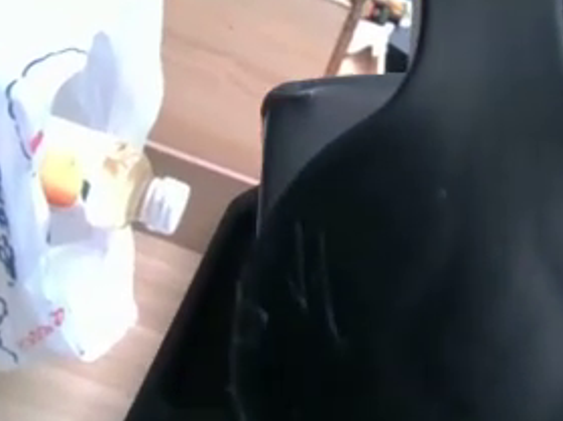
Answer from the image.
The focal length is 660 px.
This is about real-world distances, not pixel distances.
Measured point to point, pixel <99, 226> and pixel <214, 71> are 45cm apart.
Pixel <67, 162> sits 44cm from the camera.
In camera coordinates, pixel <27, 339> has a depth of 45cm.
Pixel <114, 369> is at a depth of 74cm.
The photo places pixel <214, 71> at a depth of 86cm.
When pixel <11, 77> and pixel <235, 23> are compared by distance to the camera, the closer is pixel <11, 77>.
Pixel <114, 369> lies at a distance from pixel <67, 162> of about 37cm.
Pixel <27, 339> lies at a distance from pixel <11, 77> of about 19cm.
